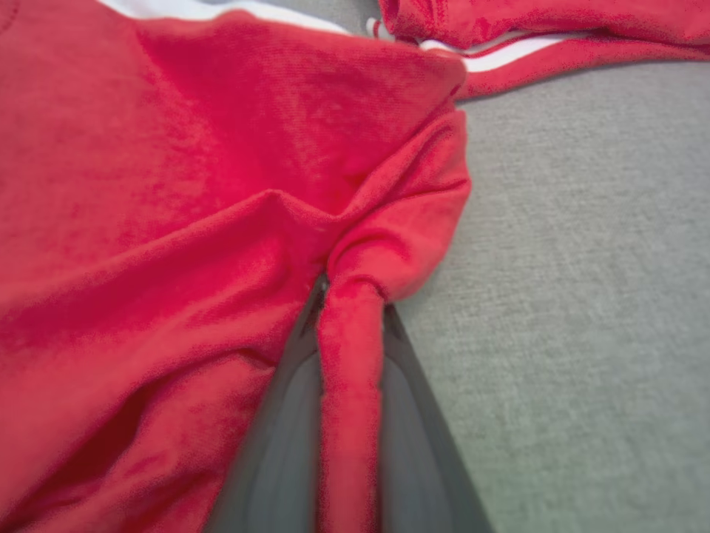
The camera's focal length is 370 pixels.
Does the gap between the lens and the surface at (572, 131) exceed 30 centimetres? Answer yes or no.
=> No.
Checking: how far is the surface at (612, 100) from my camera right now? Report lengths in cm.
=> Approx. 15.0 centimetres.
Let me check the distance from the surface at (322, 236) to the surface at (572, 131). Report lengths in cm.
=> Approx. 11.1 centimetres.
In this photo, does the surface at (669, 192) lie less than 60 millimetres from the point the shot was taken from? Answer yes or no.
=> No.
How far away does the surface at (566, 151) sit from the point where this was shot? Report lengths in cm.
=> Approx. 13.4 centimetres.
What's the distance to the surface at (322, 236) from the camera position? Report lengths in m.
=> Approx. 0.101 metres.
